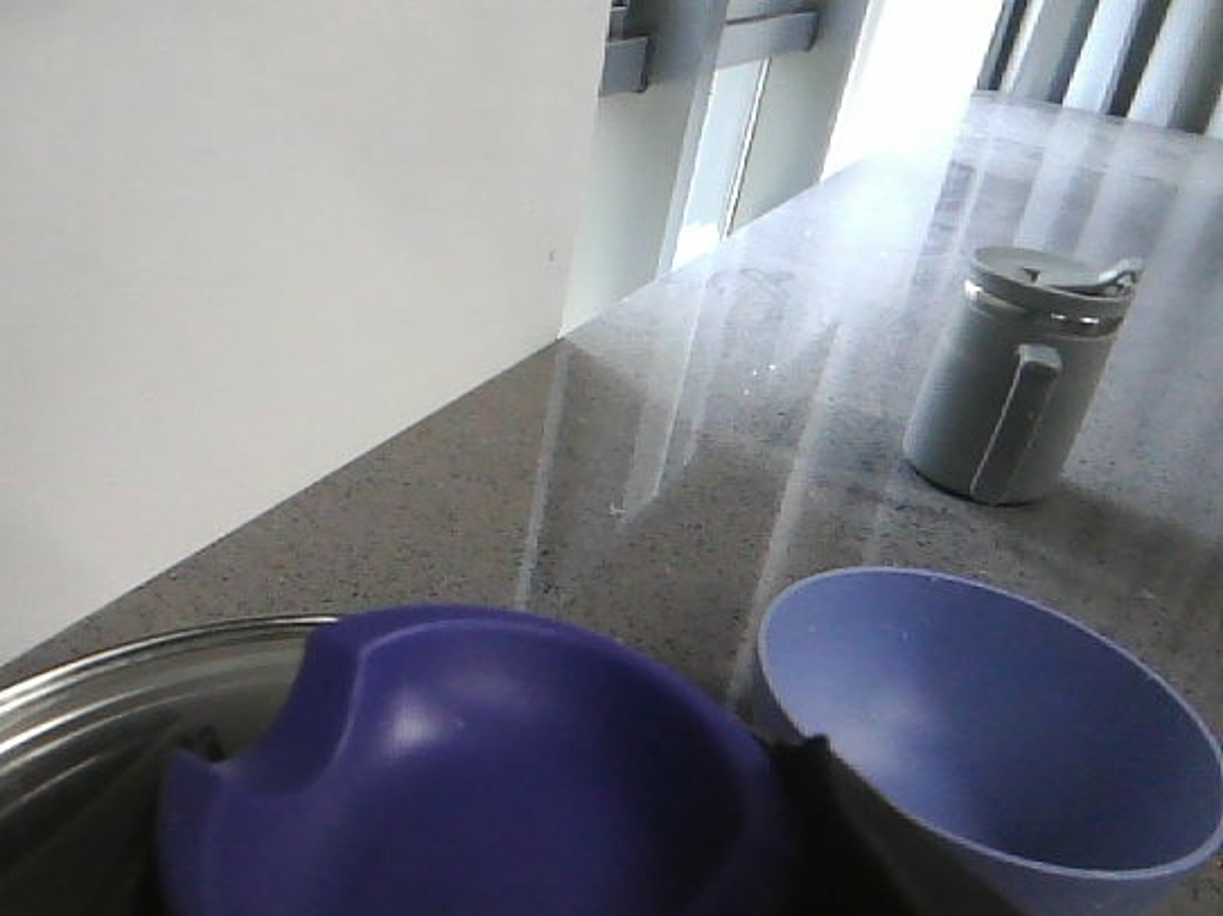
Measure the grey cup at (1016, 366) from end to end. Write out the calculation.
Physical size ≈ 13.8 cm
Edges: (966, 494), (1060, 258)
Size in pixels = √((1060 - 966)² + (494 - 258)²) = 254 px
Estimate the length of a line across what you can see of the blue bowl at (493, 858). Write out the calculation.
Physical size ≈ 5.3 cm
Edges: (161, 844), (788, 844)
Size in pixels = 788 - 161 = 627 px
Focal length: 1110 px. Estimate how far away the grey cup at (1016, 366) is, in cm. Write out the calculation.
Depth = focal length × physical size / size in pixels = 1110 × 13.8 / 254 = 60.3 cm
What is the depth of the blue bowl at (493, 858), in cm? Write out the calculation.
Depth = focal length × physical size / size in pixels = 1110 × 5.3 / 627 = 9.4 cm
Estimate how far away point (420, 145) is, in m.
0.52
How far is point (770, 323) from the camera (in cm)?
82.4
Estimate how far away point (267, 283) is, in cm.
45.4
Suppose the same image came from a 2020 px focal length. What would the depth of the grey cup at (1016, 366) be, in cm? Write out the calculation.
Depth = focal length × physical size / size in pixels = 2020 × 13.8 / 254 = 109.7 cm
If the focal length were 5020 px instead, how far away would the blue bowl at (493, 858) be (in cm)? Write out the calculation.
Depth = focal length × physical size / size in pixels = 5020 × 5.3 / 627 = 42.4 cm
